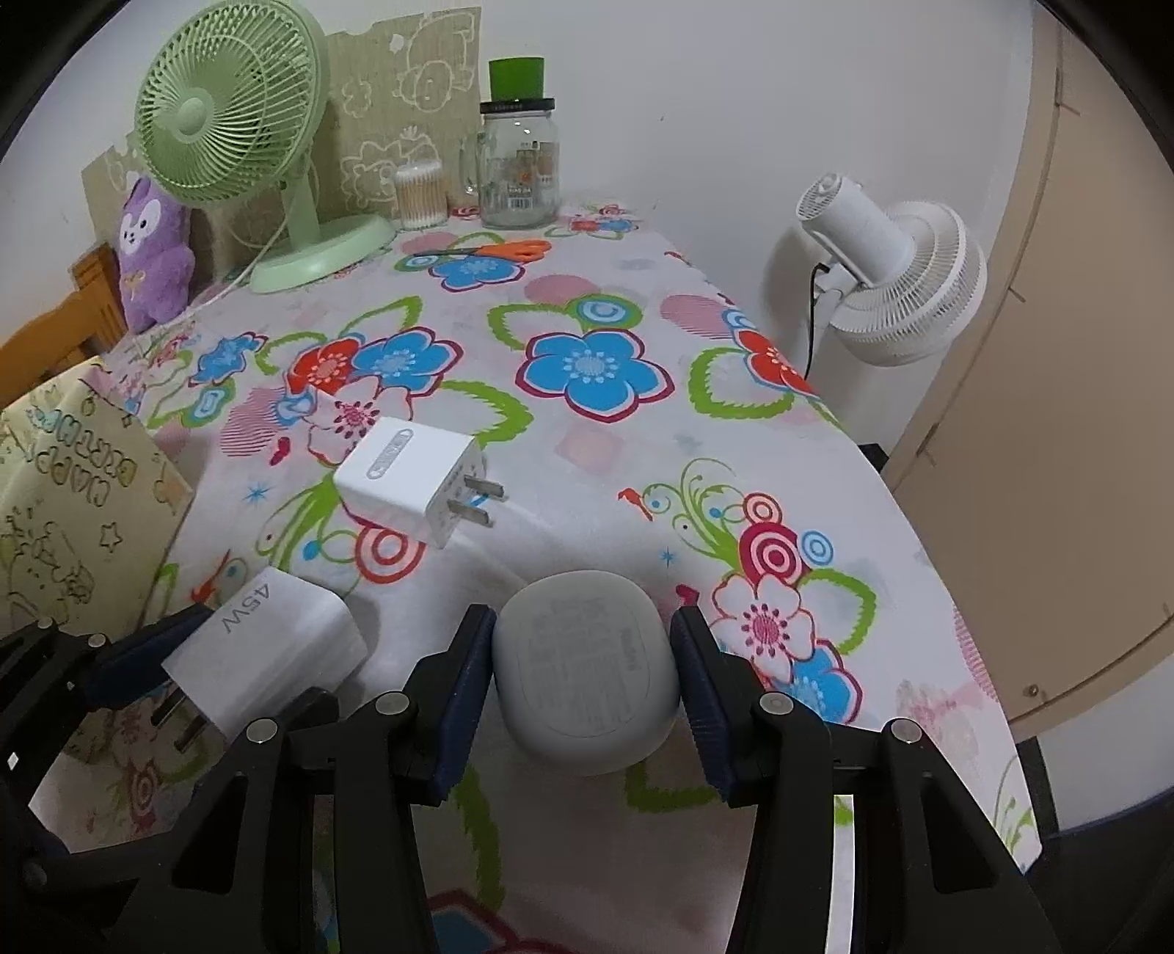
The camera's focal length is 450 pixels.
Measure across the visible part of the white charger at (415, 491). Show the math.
Actual size ≈ 4.2 cm
Edges: (399, 533), (442, 429)
Size in pixels = sqrt((442 - 399)^2 + (533 - 429)^2) = 113 px
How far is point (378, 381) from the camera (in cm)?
22.5
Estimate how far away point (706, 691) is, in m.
0.083
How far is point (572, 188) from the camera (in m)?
0.485
